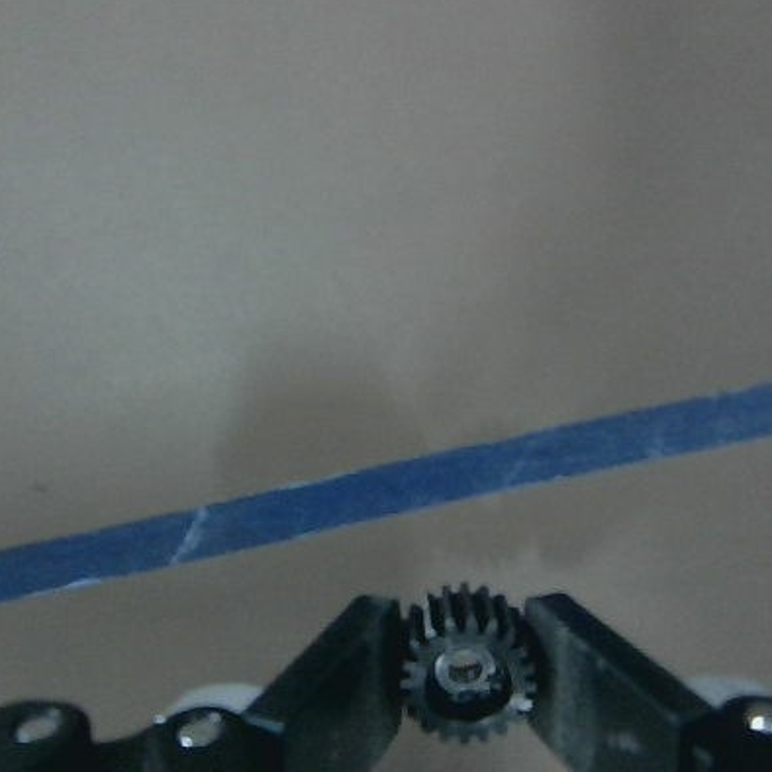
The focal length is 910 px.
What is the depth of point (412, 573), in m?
0.170
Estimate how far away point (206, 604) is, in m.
0.171
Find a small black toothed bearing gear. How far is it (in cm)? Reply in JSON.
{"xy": [457, 704], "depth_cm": 11.5}
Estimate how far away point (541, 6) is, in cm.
15.1
